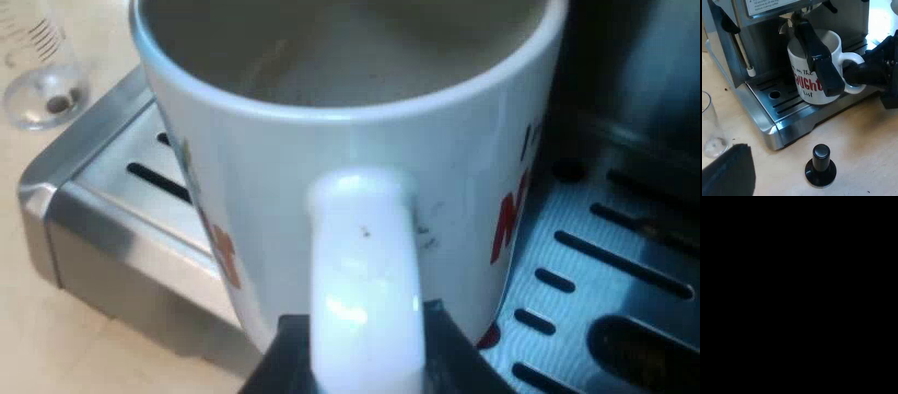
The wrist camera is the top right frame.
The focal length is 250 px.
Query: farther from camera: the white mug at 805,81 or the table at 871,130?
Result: The table is the more distant one.
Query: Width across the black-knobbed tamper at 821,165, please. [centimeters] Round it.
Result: I'd say 5 cm.
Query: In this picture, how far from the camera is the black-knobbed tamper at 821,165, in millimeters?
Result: Maybe 354 mm.
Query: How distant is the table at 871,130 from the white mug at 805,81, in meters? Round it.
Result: Around 0.16 m, point to point.
